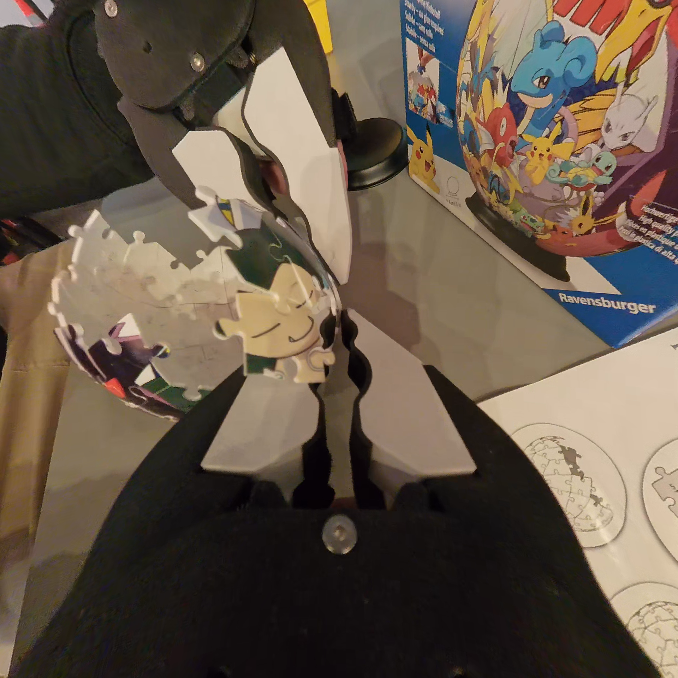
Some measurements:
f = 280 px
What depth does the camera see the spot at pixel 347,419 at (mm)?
I'd say 171 mm.
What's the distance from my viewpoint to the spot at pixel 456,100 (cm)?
Somewhere near 15 cm.
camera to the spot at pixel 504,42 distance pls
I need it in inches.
Depth: 5 in.
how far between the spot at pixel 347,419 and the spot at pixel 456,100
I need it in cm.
About 19 cm, straight-line.
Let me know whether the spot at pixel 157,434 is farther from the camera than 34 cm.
no
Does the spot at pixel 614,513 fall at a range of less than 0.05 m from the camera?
no
